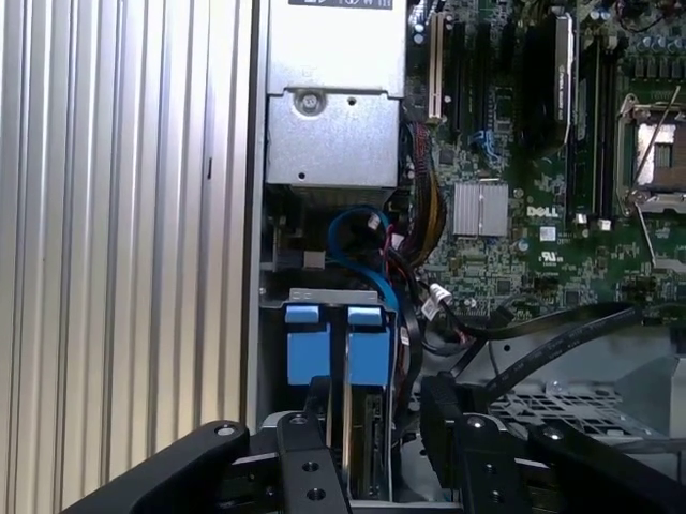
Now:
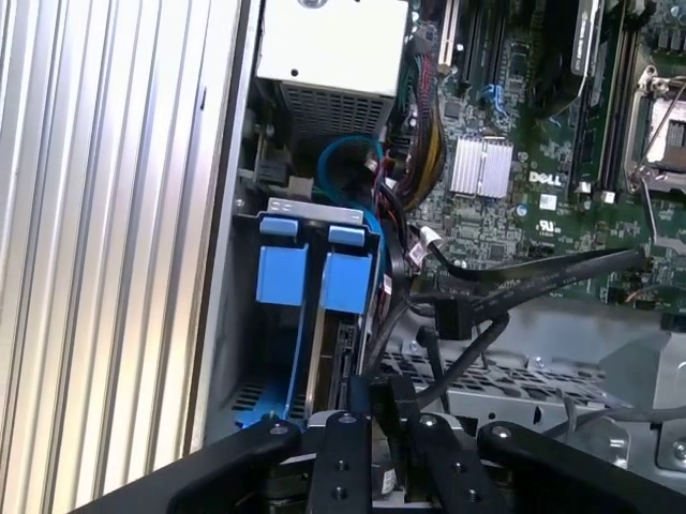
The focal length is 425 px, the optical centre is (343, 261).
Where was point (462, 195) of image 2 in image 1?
[465, 237]
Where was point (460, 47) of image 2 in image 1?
[447, 99]
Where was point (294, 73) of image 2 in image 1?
[301, 176]
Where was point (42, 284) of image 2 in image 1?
[76, 361]
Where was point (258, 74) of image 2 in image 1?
[269, 181]
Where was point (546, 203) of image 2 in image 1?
[546, 235]
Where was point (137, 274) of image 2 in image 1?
[165, 342]
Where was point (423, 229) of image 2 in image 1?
[433, 286]
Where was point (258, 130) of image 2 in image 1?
[272, 222]
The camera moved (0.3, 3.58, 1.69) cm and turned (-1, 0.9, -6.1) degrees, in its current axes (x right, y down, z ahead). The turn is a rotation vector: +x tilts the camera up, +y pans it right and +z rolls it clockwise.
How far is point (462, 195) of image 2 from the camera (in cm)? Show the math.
Match in image 1: (465, 237)
Lens distortion: small
With the camera's turn undone = (465, 237) rotated by (1, -0.9, 6.1) degrees = (460, 242)
Parallax in y = 242 - 195 = 47 px
Pixels from centre = 242 - 261 = -19 px
Depth = (focal length * move down - pixels from centre * move ahead) / parallax = (425 * 3.58 - (-19) * 1.69) / 47 = (1521.5 - (-32.11)) / 47 = 1553.61 / 47 = 33.1 cm
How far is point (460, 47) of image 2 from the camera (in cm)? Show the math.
Match in image 1: (447, 99)
Lens distortion: small
With the camera's turn undone = (447, 99) rotated by (1, -0.9, 6.1) degrees = (458, 103)
Parallax in y = 103 - 47 = 56 px
Pixels from centre = 103 - 261 = -158 px
Depth = (focal length * move down - pixels from centre * move ahead) / parallax = (425 * 3.58 - (-158) * 1.69) / 56 = (1521.5 - (-267.02)) / 56 = 1788.52 / 56 = 31.9 cm
